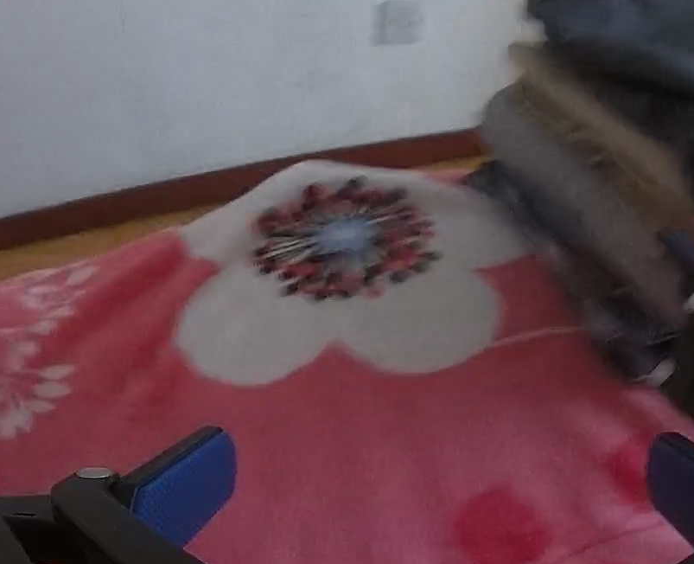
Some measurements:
(1) Which one is deeper in the image, pixel (34,3) or pixel (378,54)? Tell me briefly.
Solution: Farther: pixel (378,54)
(2) whats closer to the camera pixel (203,137) or pixel (273,207)
Answer in a sentence.
Solution: It looks like pixel (273,207) is nearer.
(3) ok so pixel (412,261) and pixel (212,146), which one is further away from the camera in this shot
Answer in a sentence.
Solution: My answer is pixel (212,146).
(4) Less than 20 cm between the lens and pixel (92,340)?
Solution: no
(5) How far apart, point to point, are pixel (92,340) and pixel (378,54)? Tell me briefly.
Solution: 84 cm
(6) Using depth, how far is pixel (412,261) from pixel (203,137)? Answer in a sentence.
Solution: I get 76 cm.
